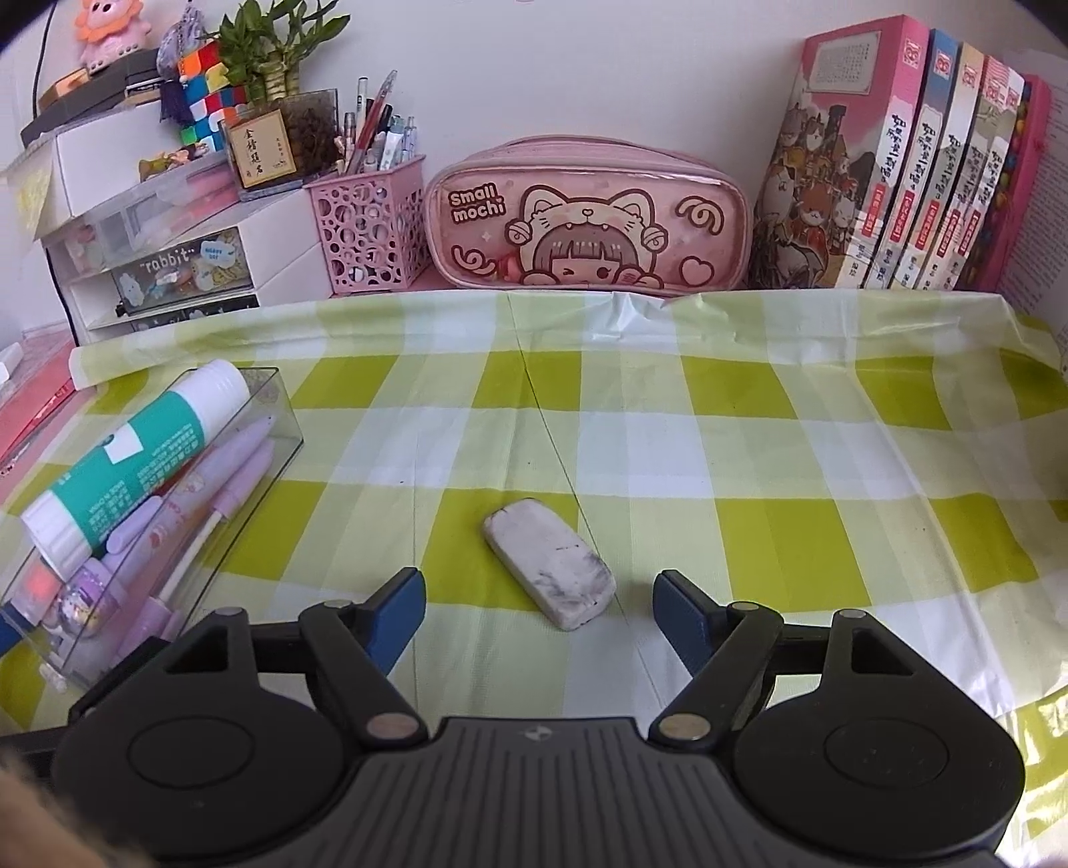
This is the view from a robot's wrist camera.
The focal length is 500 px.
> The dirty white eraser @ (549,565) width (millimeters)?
~26 millimeters
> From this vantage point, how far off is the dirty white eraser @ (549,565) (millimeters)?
~160 millimeters
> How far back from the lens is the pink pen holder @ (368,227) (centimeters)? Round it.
~33 centimeters
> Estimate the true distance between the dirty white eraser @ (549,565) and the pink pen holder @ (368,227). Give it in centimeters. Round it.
~30 centimeters
